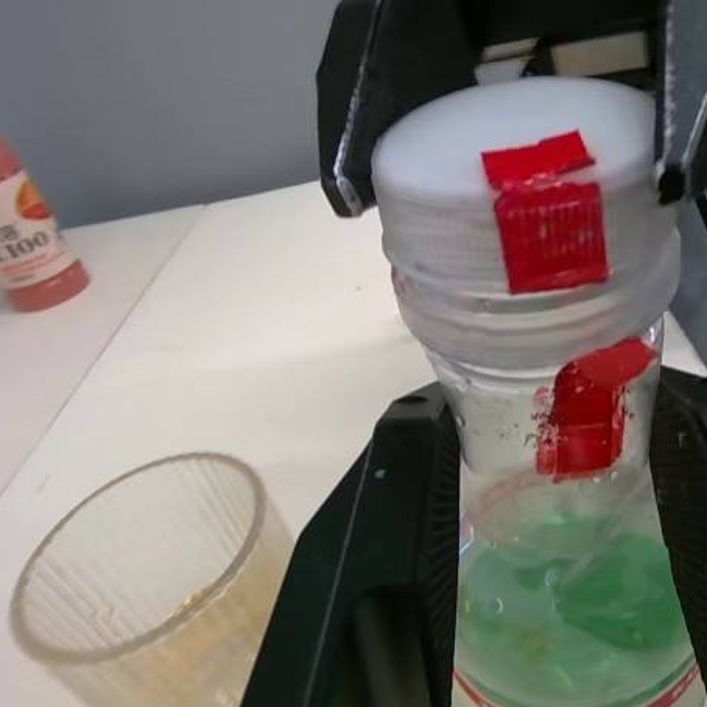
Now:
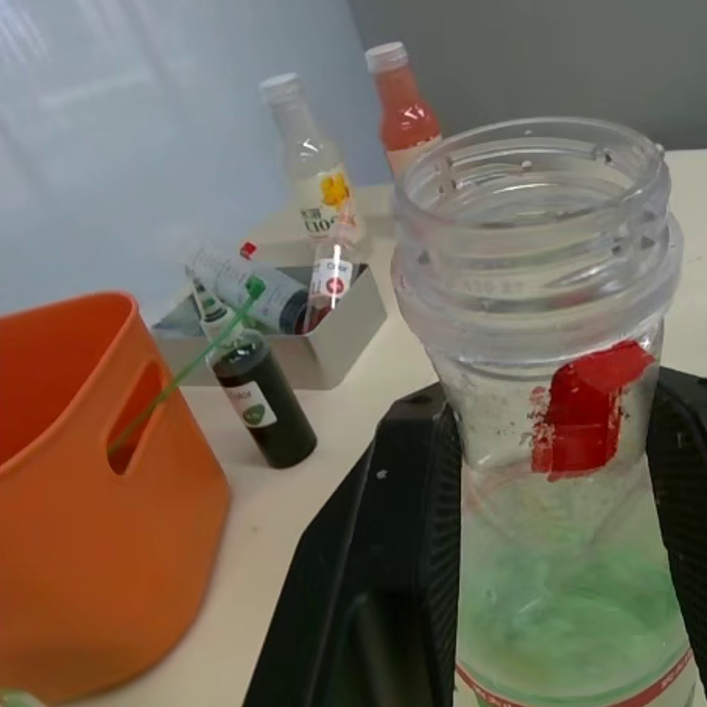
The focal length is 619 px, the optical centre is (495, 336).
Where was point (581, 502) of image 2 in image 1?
moved
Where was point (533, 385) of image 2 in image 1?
moved
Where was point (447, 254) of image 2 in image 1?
moved
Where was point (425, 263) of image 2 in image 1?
moved
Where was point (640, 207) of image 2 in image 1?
moved
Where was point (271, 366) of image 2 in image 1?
out of view
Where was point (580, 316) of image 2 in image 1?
moved
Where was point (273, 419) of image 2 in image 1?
out of view
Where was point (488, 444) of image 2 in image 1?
moved
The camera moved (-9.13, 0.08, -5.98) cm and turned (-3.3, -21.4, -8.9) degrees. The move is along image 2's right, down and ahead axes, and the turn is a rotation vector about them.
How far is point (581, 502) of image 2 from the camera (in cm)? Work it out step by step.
Same point in image 1: it moved, so can't triangulate
Depth by eye ≈ 9.0 cm
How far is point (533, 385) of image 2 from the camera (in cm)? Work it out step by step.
Same point in image 1: it moved, so can't triangulate
Depth by eye ≈ 7.6 cm
